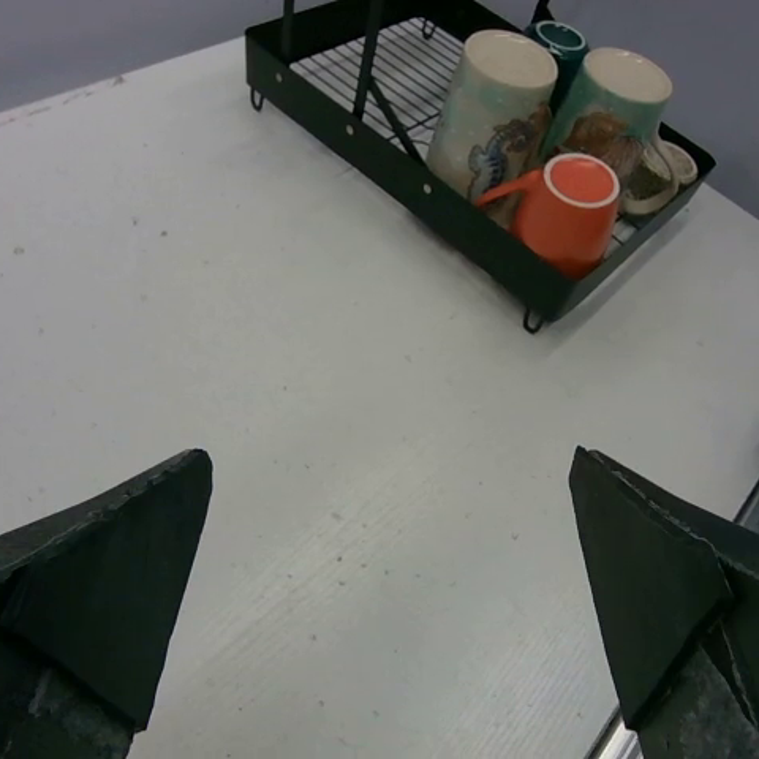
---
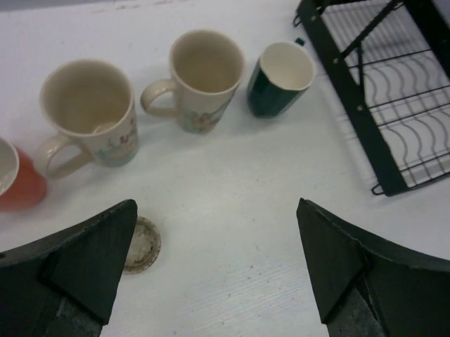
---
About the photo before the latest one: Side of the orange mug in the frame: right.
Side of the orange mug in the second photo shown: left.
